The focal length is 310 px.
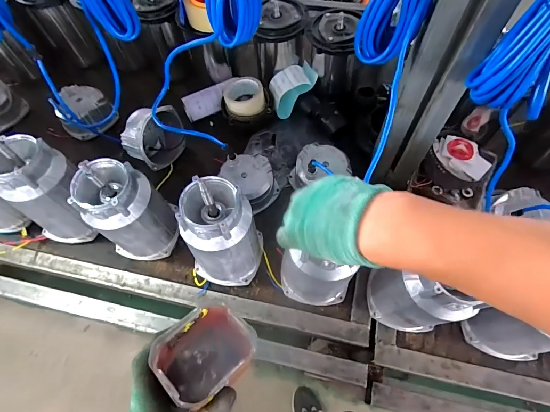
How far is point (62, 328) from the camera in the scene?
1.317 metres

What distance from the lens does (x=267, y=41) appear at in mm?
721

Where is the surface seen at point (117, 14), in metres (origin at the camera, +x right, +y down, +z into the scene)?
(-0.243, -0.295, 0.480)

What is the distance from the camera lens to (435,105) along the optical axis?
493 mm

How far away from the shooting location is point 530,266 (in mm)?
202

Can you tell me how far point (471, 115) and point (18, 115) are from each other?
1.174 m

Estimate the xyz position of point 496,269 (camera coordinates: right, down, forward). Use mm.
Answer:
(150, 43, 211)

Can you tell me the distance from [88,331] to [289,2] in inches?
56.80

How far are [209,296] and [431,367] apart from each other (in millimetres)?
426

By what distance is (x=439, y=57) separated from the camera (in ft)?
1.415

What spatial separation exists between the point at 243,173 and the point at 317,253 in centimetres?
40.1

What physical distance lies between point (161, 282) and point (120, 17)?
0.476 m

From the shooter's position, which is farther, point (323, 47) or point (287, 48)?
point (287, 48)

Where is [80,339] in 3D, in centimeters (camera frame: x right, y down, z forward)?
(-82.5, 56.9, 132.3)

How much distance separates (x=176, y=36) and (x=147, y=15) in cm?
10.1

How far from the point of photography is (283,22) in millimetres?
713

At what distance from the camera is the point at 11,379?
1314 millimetres

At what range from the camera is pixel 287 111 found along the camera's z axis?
776mm

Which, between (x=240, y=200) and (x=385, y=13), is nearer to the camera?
(x=385, y=13)

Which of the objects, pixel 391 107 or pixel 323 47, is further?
pixel 323 47

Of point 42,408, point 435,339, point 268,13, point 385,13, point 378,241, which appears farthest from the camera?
point 42,408

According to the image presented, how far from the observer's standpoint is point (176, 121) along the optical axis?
0.752m

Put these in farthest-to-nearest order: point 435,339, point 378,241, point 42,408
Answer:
point 42,408 > point 435,339 > point 378,241
